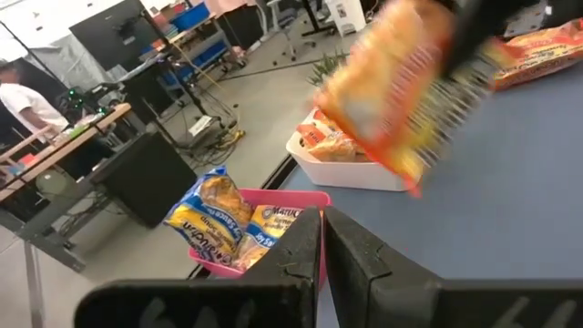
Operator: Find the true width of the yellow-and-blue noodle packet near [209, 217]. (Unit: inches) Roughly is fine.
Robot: 4
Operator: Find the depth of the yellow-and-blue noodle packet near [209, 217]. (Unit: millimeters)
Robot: 403
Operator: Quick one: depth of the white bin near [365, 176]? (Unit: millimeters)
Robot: 406
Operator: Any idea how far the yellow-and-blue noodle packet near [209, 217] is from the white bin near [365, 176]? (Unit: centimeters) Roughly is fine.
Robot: 22
